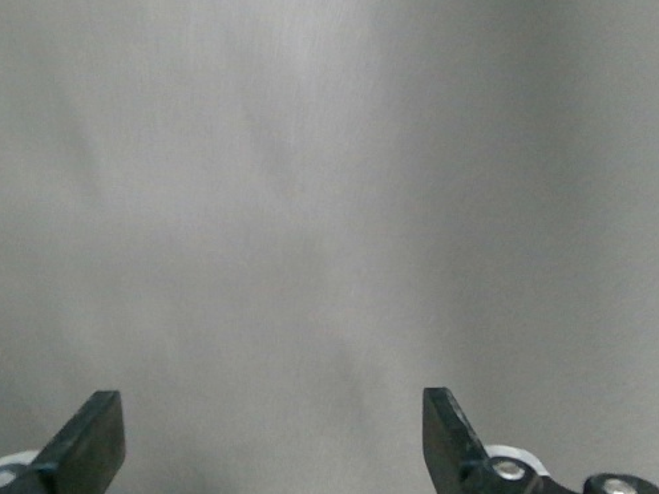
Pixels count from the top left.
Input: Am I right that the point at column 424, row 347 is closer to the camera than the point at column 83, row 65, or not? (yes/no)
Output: no
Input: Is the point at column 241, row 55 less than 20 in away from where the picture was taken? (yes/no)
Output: yes
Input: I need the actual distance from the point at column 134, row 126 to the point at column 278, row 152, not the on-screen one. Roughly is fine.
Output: 3 in or so.
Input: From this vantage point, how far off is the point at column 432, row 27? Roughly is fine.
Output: It's about 10 in away.
